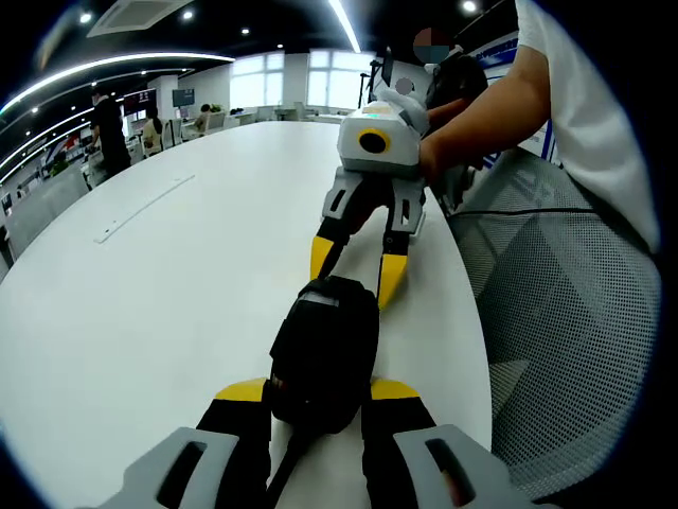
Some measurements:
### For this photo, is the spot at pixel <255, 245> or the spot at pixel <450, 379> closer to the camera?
the spot at pixel <450, 379>

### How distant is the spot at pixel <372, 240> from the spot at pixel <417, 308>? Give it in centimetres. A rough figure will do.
12 cm

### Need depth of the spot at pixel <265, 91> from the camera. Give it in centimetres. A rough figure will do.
451 cm

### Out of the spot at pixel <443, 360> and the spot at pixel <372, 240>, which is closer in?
the spot at pixel <443, 360>

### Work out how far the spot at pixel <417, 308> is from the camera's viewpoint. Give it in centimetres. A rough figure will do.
21 cm

